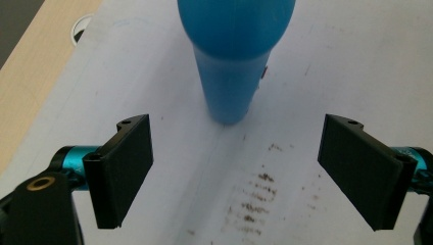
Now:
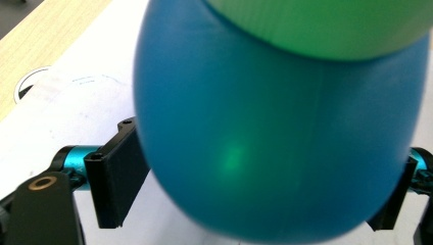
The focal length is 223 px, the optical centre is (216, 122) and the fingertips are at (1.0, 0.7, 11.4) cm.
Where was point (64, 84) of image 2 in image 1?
[107, 27]
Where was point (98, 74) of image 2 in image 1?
[132, 16]
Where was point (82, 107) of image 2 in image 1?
[123, 45]
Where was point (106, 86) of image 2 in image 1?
[139, 26]
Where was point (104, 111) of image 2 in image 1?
[140, 47]
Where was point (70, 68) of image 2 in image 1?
[110, 14]
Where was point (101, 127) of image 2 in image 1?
[138, 59]
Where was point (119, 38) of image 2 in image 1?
out of view
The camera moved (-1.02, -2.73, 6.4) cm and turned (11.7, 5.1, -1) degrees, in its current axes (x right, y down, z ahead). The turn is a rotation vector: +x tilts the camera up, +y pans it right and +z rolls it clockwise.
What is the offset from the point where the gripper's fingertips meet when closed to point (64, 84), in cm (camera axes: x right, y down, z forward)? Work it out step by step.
In image 1: (107, 27)
Lens distortion: small
Without the rotation = (107, 27) rotated by (-11.7, -5.1, 1) degrees = (91, 72)
Parallax in x = 91 - 64 = 27 px
Pixels from centre = 91 - 216 = -125 px
Depth = (focal length * move right - pixels from centre * move ahead) / parallax = (223 * (-1.02) - (-125) * 6.4) / 27 = (-227.46 - (-800)) / 27 = 572.54 / 27 = 21.2 cm
Right of the camera ≈ -14.6 cm
Down from the camera ≈ -3.7 cm
Offset = (right, down, depth) - fingertips = (-14.6, -3.7, 21.2) - (1.0, 0.7, 11.4) = (-15.6, -4.4, 9.8) cm
Would the fingertips close on that exact spot? no
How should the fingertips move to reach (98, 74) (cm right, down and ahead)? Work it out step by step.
In image 1: (132, 16)
Lens distortion: small
Without the rotation = (132, 16) rotated by (-11.7, -5.1, 1) degrees = (117, 63)
Parallax in x = 117 - 98 = 19 px
Pixels from centre = 117 - 216 = -99 px
Depth = (focal length * move right - pixels from centre * move ahead) / parallax = (223 * (-1.02) - (-99) * 6.4) / 19 = (-227.46 - (-633.6)) / 19 = 406.14 / 19 = 21.4 cm
Right of the camera ≈ -11.5 cm
Down from the camera ≈ -4.7 cm
Offset = (right, down, depth) - fingertips = (-11.5, -4.7, 21.4) - (1.0, 0.7, 11.4) = (-12.5, -5.4, 10.0) cm
Would the fingertips close on that exact spot? no
